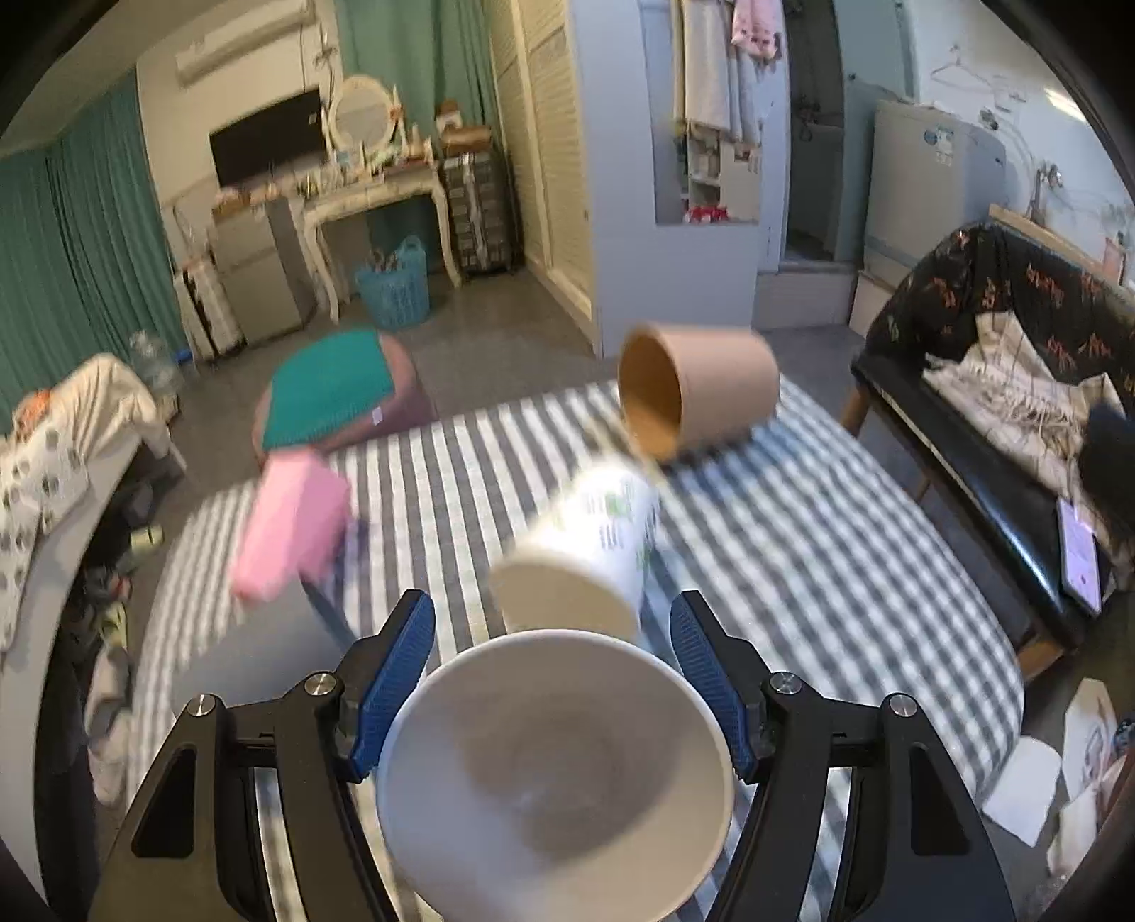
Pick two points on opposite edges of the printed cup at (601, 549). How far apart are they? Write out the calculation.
Real size ≈ 5.9 cm
Edge pixels: (516, 539), (649, 555)
Size in pixels = sqrt((649 - 516)^2 + (555 - 539)^2) = 134 px
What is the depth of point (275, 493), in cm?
22.8
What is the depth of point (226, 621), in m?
0.229
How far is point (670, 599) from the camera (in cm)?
21.9
